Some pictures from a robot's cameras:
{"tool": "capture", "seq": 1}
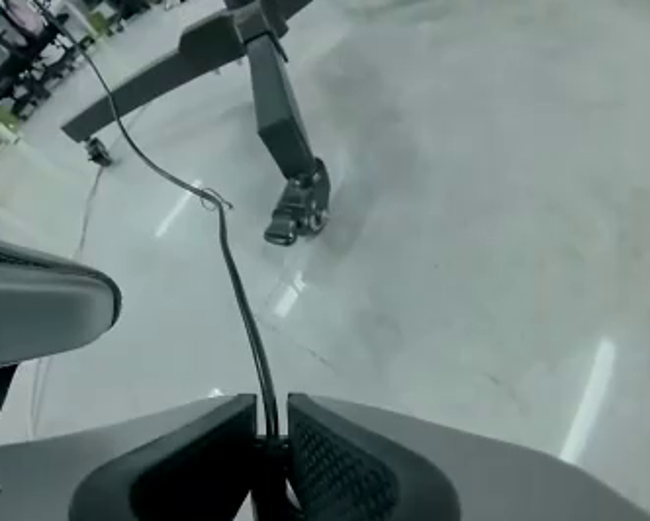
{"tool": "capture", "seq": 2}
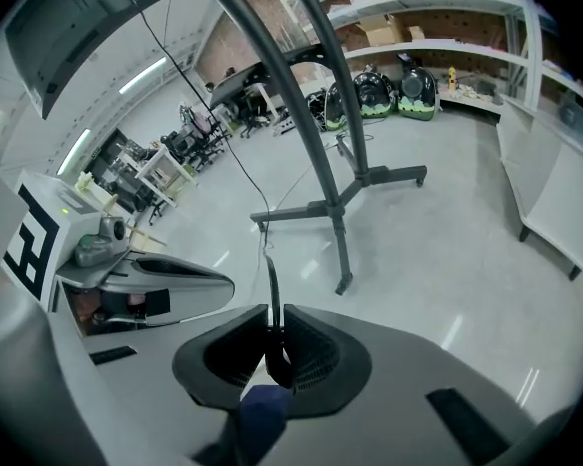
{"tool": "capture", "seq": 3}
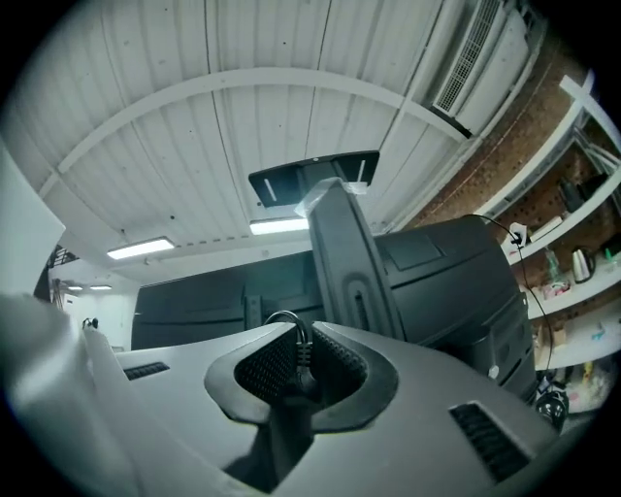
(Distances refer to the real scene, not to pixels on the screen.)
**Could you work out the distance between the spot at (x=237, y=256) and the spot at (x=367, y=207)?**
Approx. 92.6in.

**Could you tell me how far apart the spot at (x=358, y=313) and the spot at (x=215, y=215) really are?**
Approx. 81.3in.

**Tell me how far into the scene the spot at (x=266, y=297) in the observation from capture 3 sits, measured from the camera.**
Approx. 10.6in.

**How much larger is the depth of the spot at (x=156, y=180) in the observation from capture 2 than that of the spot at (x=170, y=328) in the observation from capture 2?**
Approx. 83.6in.

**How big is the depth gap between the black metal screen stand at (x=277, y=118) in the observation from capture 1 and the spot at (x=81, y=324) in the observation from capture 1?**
Approx. 3.9in.

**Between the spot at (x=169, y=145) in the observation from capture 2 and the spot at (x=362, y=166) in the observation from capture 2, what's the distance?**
Approx. 155.3in.

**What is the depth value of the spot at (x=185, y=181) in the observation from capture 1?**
Approx. 14.8in.

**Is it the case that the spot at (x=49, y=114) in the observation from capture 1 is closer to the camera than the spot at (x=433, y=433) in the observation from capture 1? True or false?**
False.

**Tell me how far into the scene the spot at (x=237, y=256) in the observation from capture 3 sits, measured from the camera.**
Approx. 98.5in.

